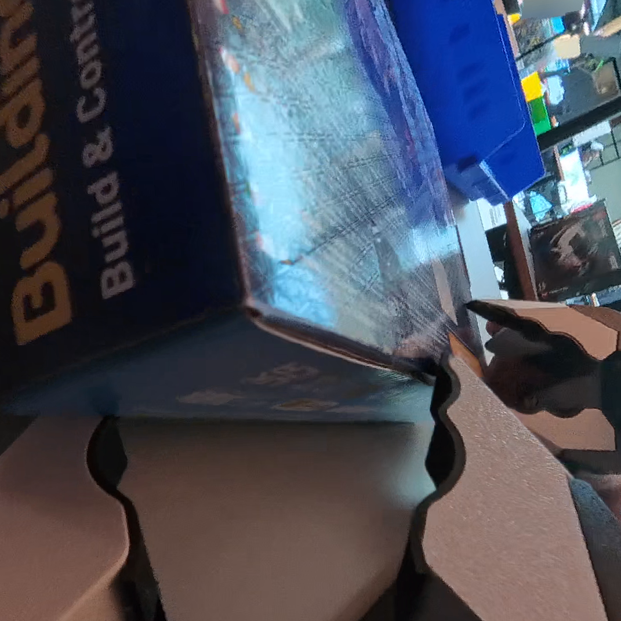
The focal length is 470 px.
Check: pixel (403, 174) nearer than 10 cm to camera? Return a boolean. False
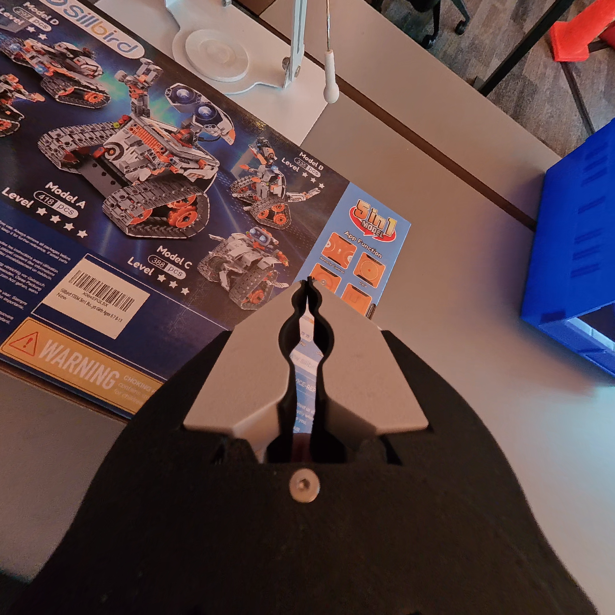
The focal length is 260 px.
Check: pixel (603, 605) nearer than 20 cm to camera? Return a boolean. False
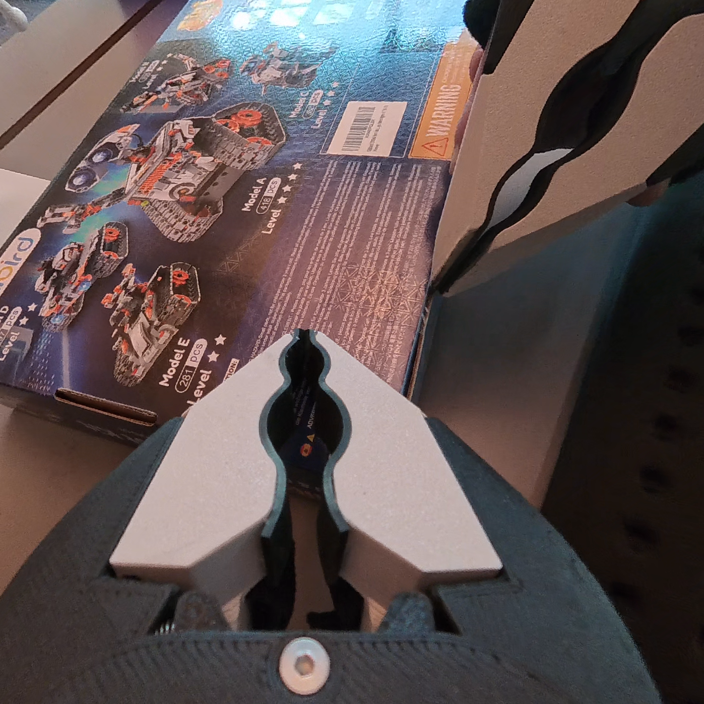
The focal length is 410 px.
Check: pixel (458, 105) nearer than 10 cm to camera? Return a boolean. False
